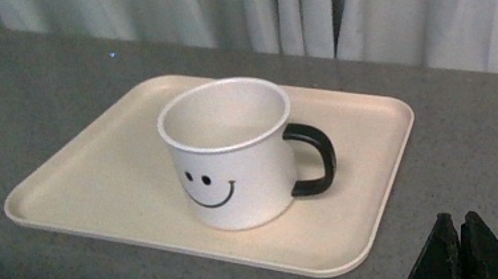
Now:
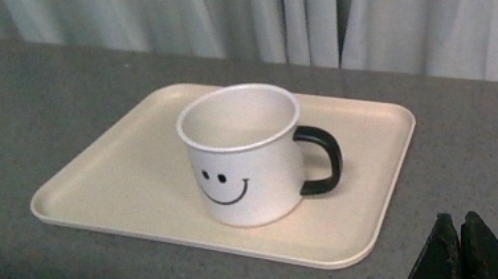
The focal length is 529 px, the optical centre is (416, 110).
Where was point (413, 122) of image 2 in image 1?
[412, 117]
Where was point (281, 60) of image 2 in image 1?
[274, 50]
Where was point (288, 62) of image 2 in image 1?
[281, 52]
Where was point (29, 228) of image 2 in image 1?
[2, 231]
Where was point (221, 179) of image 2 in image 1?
[206, 181]
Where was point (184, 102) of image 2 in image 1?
[170, 96]
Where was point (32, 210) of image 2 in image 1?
[6, 212]
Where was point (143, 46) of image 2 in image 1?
[130, 35]
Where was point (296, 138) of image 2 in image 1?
[286, 136]
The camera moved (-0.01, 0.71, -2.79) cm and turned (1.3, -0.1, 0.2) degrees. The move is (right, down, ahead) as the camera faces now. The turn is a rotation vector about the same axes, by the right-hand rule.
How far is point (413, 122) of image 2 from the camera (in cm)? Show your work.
In image 1: (412, 117)
Lens distortion: small
With the camera's turn undone = (412, 117) rotated by (-1.3, 0.1, -0.2) degrees = (413, 129)
Parallax in y = 129 − 122 = 7 px, too small to triangulate
Depth by eye ≈ 55.5 cm
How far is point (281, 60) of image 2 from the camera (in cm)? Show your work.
In image 1: (274, 50)
Lens distortion: small
With the camera's turn undone = (274, 50) rotated by (-1.3, 0.1, -0.2) degrees = (275, 63)
Parallax in x = 275 − 281 = -6 px, too small to triangulate
Depth by eye ≈ 69.8 cm
